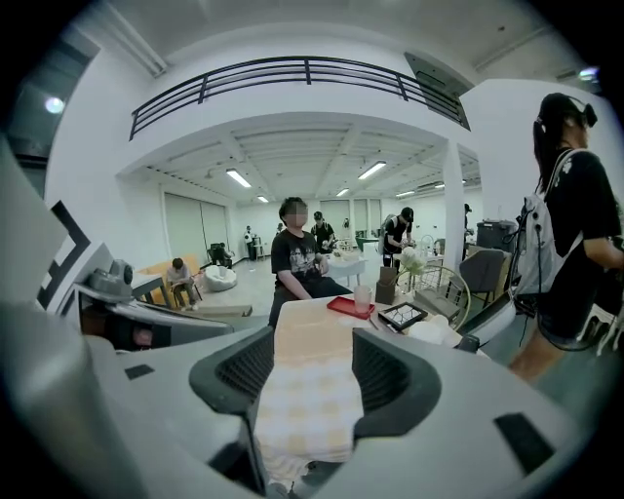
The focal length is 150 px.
Please tell me the depth of the cup at pixel 363,298 as seen from the camera. [m] No need to be exact. Reply in plain English.
The camera sees the cup at pixel 363,298 at a depth of 0.6 m.
Does the spot at pixel 199,272 or the spot at pixel 270,213 sit farther from the camera? Reply in plain English.
Between the spot at pixel 199,272 and the spot at pixel 270,213, the greater distance from the camera belongs to the spot at pixel 270,213.
Please tell me the depth of the spot at pixel 201,329 as seen from the camera. [m] No need to be exact. Reply in plain English.
The camera depth at the spot at pixel 201,329 is 0.1 m.
need distance the cup at pixel 363,298 to the spot at pixel 199,272
[m] No need to be exact. Reply in plain English.
The cup at pixel 363,298 and the spot at pixel 199,272 sit about 4.0 m from each other.
